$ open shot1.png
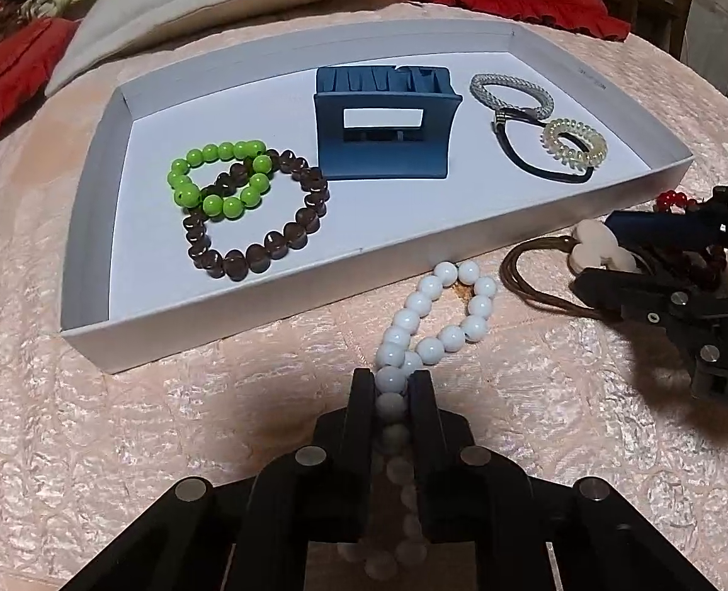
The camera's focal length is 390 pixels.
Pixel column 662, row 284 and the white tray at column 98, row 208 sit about 252mm from each other.
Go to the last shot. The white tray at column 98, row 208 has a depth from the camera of 157mm.
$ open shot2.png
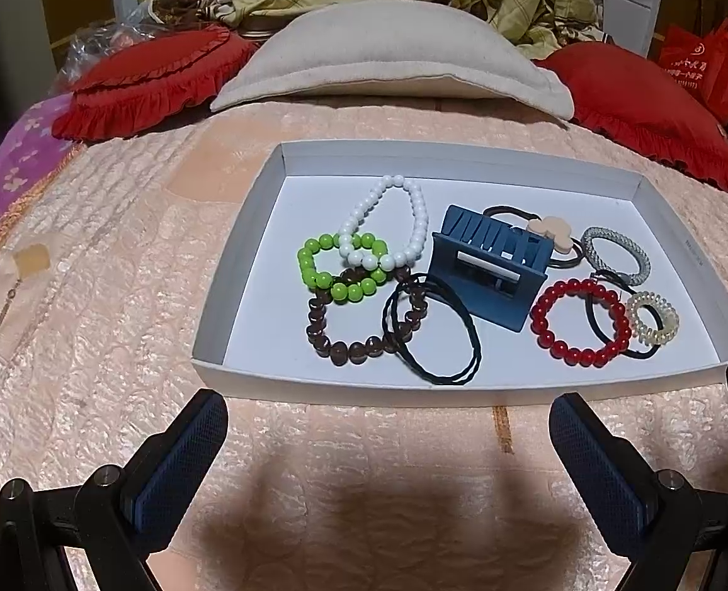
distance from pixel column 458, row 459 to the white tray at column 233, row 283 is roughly 155mm
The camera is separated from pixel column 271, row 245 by 259mm.
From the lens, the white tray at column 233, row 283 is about 219mm away.
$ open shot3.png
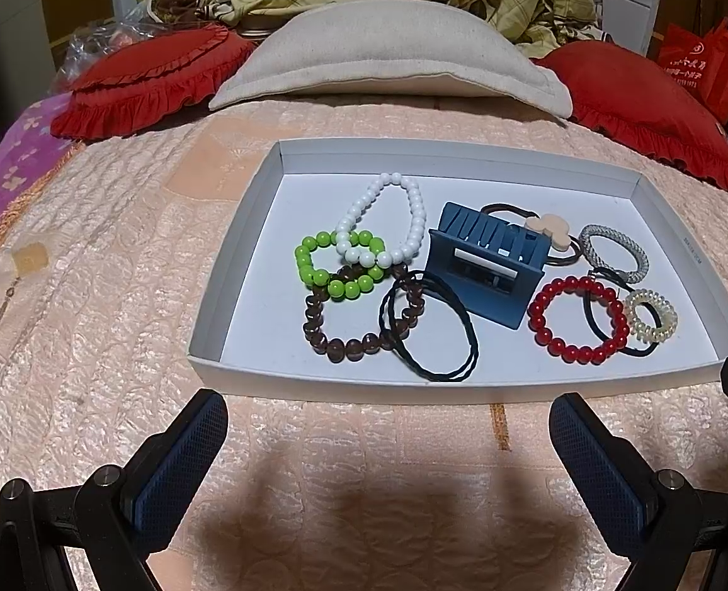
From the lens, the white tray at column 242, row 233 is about 237mm away.
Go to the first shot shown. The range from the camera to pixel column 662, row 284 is 115mm.
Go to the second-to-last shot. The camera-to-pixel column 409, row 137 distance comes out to 366mm.
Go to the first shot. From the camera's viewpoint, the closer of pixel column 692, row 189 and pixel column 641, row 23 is pixel column 692, row 189.
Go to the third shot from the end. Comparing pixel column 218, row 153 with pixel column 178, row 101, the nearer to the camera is pixel column 218, row 153.
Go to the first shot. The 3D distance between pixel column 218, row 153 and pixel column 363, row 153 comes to 80mm.
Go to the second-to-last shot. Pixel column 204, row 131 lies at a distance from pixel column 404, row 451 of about 357mm.
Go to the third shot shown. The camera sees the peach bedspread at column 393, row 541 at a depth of 139mm.
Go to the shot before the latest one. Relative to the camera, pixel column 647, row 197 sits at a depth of 280mm.
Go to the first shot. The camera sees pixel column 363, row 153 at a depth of 174mm.
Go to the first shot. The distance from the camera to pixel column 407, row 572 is 94mm.
